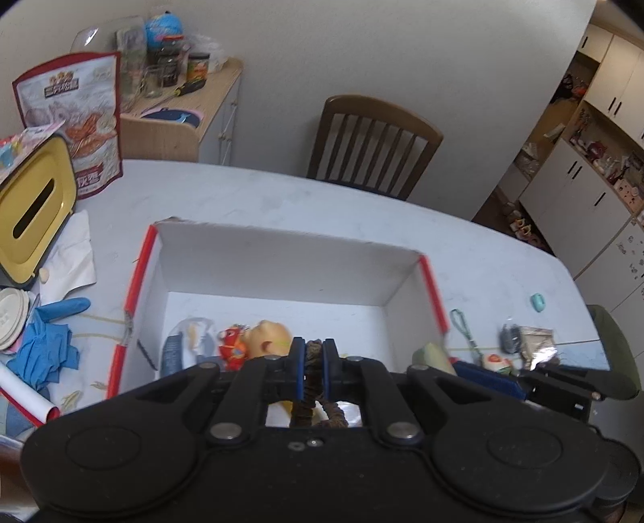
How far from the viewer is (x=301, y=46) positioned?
0.793 m

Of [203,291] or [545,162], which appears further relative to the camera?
[545,162]

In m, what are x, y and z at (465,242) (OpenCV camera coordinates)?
(0.298, -0.064, 0.544)

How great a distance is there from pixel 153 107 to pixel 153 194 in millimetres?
297

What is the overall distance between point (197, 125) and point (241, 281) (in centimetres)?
38.2

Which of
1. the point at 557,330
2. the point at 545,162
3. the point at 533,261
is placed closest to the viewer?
the point at 557,330

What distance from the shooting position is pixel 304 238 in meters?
0.282

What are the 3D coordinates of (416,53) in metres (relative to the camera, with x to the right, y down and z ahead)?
(0.358, -0.787, 0.809)

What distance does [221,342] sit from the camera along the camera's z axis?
0.298 metres

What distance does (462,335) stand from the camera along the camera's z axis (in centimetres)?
39.9

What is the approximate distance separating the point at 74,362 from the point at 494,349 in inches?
21.94

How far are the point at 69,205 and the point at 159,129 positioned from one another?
0.206m

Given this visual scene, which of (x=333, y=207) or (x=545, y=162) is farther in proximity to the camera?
(x=545, y=162)

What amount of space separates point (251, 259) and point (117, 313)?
0.560 feet

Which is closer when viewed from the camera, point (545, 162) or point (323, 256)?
point (323, 256)

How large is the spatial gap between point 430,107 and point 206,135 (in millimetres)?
900

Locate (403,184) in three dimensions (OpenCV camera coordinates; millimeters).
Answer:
(358, -367, 1146)

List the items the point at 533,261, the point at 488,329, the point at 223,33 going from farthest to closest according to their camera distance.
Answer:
the point at 223,33 → the point at 533,261 → the point at 488,329

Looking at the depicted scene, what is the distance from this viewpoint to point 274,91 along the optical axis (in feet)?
3.032

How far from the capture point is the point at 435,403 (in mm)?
70

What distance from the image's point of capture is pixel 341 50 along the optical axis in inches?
31.96

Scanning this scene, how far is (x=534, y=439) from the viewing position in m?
0.045

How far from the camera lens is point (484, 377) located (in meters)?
0.165
